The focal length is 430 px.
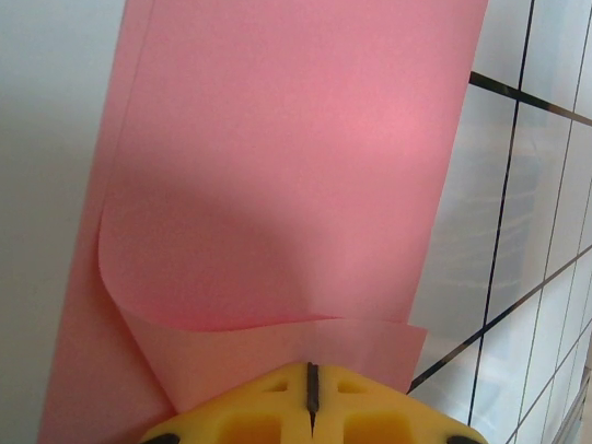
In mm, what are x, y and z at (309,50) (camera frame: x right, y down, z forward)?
(2, -32, 81)

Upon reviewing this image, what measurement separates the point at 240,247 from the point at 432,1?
0.270ft

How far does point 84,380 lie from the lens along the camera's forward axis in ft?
0.198

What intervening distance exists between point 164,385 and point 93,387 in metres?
0.012

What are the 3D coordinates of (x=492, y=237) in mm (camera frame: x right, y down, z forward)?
(81, 7, 175)

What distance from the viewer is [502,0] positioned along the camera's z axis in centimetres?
14.2

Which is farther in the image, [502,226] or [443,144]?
[502,226]

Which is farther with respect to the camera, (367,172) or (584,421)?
(584,421)

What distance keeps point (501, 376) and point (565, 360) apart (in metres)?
0.207

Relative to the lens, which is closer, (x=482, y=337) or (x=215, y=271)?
(x=215, y=271)

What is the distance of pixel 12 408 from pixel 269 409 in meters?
0.036

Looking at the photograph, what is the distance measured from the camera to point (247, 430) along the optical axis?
72 mm

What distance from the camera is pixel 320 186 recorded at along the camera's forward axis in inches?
3.55

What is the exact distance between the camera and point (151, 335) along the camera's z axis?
67 millimetres

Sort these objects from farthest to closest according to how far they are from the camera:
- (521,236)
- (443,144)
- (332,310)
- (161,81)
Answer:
1. (521,236)
2. (443,144)
3. (332,310)
4. (161,81)

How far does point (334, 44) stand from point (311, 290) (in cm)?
5.1

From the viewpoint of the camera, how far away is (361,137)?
0.098 metres

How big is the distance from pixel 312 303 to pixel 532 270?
0.186 meters

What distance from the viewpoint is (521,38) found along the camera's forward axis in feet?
0.524

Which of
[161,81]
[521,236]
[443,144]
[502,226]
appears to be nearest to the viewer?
[161,81]

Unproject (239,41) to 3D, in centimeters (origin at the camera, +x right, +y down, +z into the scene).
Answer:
(-0.9, -2.9, 6.9)

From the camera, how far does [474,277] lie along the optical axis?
0.167 m

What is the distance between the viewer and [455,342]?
0.539 ft
